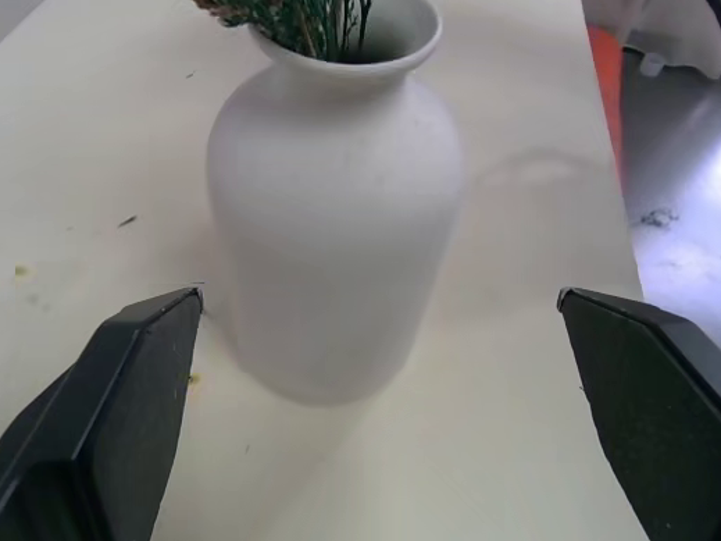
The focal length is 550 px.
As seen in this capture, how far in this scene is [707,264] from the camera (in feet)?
4.174

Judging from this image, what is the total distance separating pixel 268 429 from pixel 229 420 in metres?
0.016

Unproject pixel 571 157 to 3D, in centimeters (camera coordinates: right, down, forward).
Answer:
(12.2, -6.5, 32.3)

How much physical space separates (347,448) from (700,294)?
125.4 cm

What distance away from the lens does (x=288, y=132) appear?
145mm

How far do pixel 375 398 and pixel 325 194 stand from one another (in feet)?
0.334

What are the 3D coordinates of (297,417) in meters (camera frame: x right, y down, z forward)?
(-0.024, 0.058, 0.213)

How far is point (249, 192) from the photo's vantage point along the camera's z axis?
0.149m

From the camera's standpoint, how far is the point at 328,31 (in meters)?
0.134

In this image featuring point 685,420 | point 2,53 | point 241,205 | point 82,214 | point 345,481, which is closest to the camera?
point 685,420

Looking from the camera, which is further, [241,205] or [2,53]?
[2,53]

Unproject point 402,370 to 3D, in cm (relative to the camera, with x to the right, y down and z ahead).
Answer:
(1.7, 4.1, 22.8)

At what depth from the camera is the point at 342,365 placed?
0.662 feet

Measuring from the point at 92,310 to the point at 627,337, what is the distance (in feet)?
0.713

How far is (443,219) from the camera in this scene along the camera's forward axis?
0.170 meters

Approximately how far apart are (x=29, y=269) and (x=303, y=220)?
166 mm

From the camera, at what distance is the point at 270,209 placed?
152mm

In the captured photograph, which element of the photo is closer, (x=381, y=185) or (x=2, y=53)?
(x=381, y=185)

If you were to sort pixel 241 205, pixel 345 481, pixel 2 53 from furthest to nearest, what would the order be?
pixel 2 53, pixel 345 481, pixel 241 205

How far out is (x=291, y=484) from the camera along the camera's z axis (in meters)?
0.197

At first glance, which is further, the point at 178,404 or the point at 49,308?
the point at 49,308

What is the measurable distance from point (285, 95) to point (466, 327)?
5.49 inches

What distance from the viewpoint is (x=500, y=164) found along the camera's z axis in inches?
12.38
